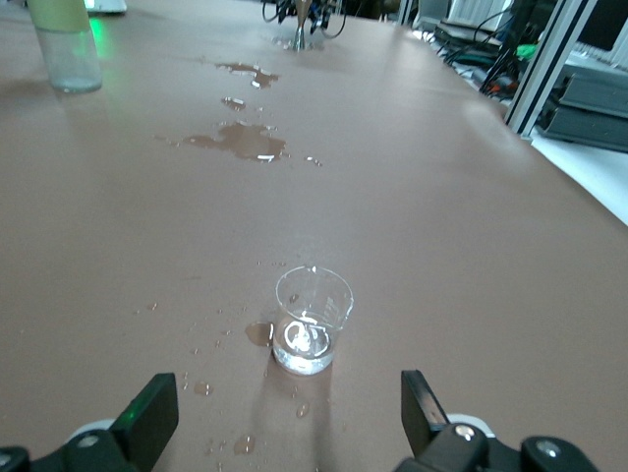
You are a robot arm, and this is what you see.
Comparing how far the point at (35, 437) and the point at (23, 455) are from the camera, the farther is the point at (35, 437).
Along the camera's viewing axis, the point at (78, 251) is 12.9 in out.
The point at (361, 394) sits 10.1 in from the camera.
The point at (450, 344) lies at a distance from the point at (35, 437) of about 11.0 in.
